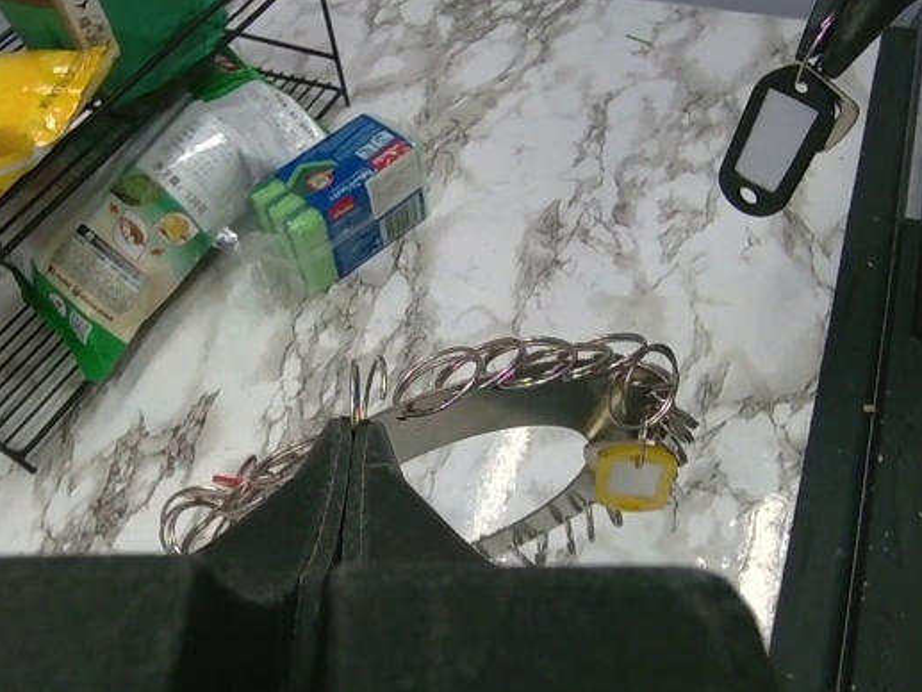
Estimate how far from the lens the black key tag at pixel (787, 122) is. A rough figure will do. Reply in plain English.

The range from the camera to the black key tag at pixel (787, 122) is 7 in.

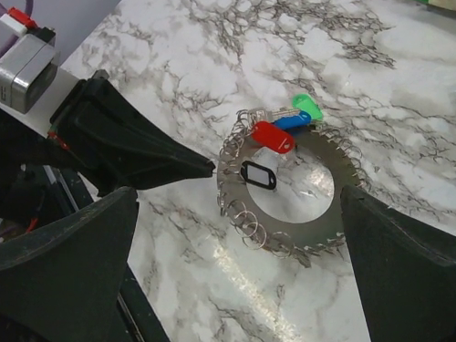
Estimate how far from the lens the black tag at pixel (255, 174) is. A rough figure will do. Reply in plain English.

The range from the camera to the black tag at pixel (255, 174) is 14 in.

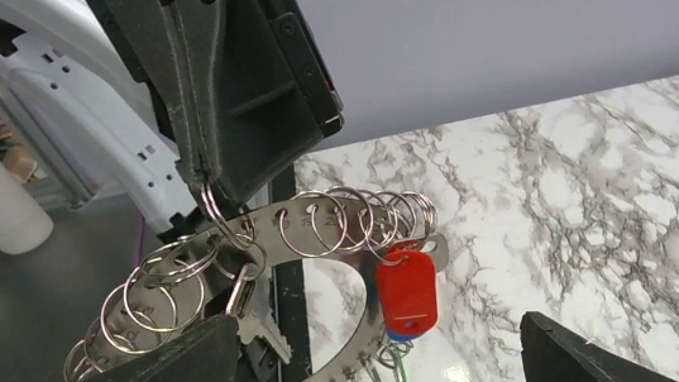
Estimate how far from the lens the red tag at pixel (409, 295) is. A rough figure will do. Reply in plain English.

The range from the camera to the red tag at pixel (409, 295) is 7 in.

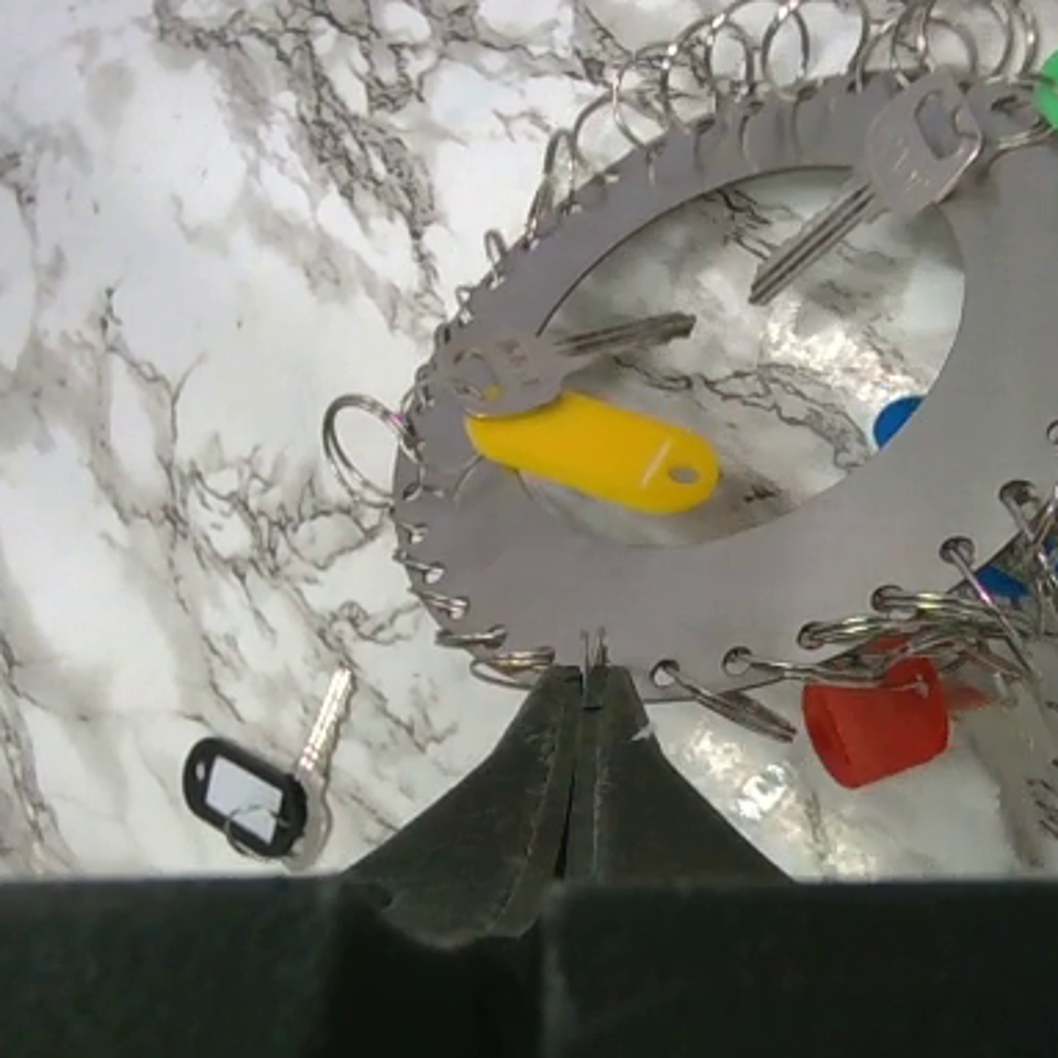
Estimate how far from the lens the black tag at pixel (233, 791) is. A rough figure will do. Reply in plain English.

The range from the camera to the black tag at pixel (233, 791) is 11 in.

